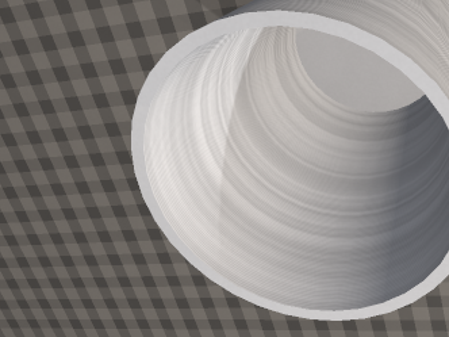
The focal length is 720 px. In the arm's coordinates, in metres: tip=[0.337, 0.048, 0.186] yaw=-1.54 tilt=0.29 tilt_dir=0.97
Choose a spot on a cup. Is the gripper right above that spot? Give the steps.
Cup: at (317, 142)
Where the gripper would land: (393, 30)
Offset right in the picture ≈ -0.019 m
Offset up in the picture ≈ -0.028 m
Picture right, in the arm's axes = (cos(yaw), sin(yaw)) = (cos(-1.54), sin(-1.54)) = (0.031, -1.000)
Picture up, in the arm's axes = (-sin(yaw), cos(yaw)) = (1.000, 0.031)
Move = offset right × picture right + offset up × picture up = -0.019 × (0.031, -1.000) + (-0.028) × (1.000, 0.031) = (-0.029, 0.018) m
Target = tip + move = (0.337, 0.048) + (-0.029, 0.018) = (0.308, 0.066) m
Distance to move = √((-0.029)² + 0.018²) = 0.034 m
Lined up (within 0.02 m)? 0.034 ≥ 0.02, so no
